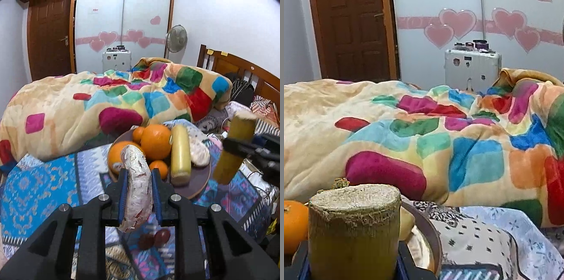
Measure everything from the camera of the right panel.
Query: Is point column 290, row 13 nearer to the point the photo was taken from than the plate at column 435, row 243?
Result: Nope.
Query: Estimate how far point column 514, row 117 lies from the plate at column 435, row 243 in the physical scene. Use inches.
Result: 25.2 inches.
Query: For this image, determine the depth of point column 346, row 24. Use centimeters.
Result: 245.3 centimeters.
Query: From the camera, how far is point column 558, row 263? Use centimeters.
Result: 39.7 centimeters.
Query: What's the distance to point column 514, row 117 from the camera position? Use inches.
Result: 30.9 inches.
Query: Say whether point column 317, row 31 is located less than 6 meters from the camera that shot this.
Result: Yep.
